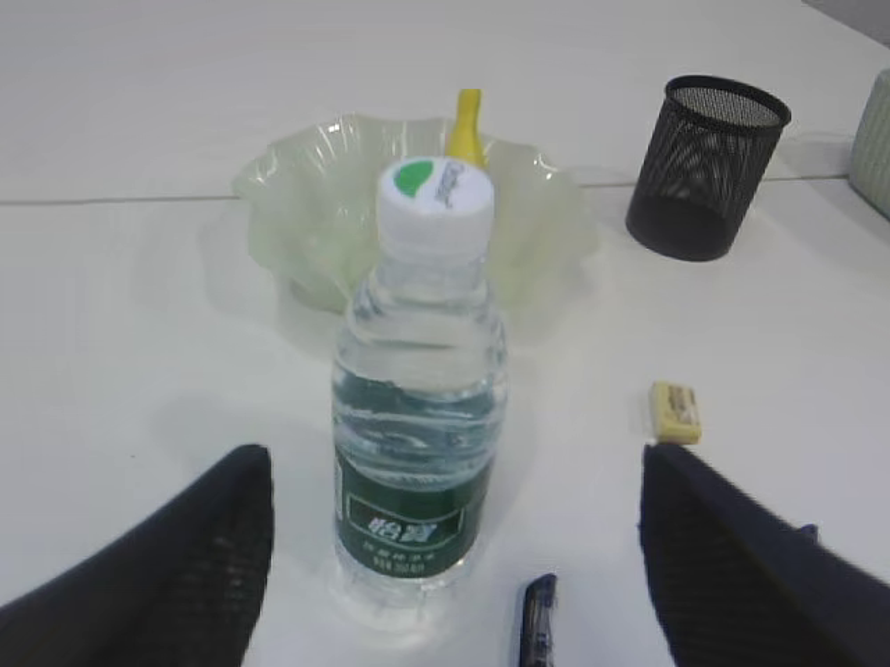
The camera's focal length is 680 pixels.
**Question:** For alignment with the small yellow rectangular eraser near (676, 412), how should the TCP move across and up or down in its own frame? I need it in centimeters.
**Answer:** Right by 12 centimeters, down by 11 centimeters.

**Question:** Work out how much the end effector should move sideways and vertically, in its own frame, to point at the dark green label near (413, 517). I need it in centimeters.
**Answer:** Left by 1 centimeter, down by 8 centimeters.

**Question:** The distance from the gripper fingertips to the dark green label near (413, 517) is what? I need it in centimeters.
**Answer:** 12 centimeters.

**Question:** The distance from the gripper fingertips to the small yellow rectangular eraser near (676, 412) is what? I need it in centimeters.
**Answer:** 27 centimeters.

